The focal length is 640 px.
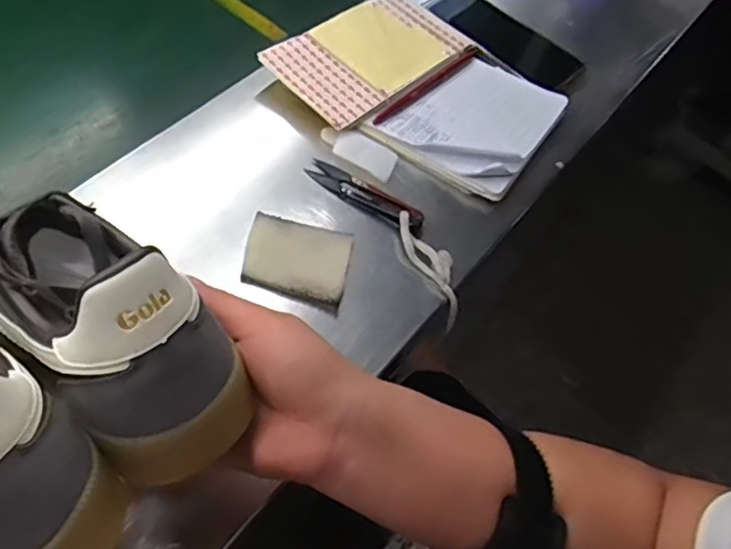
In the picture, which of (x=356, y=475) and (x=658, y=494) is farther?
(x=658, y=494)

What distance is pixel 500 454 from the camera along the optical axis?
32.2 cm

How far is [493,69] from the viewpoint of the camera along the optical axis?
0.617 metres

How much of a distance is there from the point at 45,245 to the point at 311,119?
0.298 metres

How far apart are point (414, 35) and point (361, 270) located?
0.274m

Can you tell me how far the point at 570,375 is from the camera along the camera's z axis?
1.297m

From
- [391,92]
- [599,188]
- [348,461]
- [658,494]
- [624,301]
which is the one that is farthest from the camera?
[599,188]

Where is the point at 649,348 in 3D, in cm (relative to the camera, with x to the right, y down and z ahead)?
(56.4, 14.8, 136.0)

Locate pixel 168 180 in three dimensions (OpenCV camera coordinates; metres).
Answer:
(-0.157, -0.075, 0.492)

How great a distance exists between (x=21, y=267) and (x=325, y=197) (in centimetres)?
27.2

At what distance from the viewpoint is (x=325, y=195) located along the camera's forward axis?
1.665 ft

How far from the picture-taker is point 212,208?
48.6cm

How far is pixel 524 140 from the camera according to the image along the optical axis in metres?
0.600

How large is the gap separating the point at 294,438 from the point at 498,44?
22.21 inches

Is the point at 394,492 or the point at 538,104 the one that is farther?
the point at 538,104

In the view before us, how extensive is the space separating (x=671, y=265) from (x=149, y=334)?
1567 millimetres

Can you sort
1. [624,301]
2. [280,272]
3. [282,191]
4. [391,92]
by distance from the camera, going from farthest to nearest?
[624,301]
[391,92]
[282,191]
[280,272]

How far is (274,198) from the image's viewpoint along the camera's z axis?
50.0 cm

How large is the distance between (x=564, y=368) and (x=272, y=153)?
93.3cm

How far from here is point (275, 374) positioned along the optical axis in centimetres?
28.9

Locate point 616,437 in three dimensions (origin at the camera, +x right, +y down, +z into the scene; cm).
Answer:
(50.3, 33.0, 136.9)

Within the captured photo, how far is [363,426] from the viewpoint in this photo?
0.943 ft

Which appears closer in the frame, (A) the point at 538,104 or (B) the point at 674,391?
(A) the point at 538,104
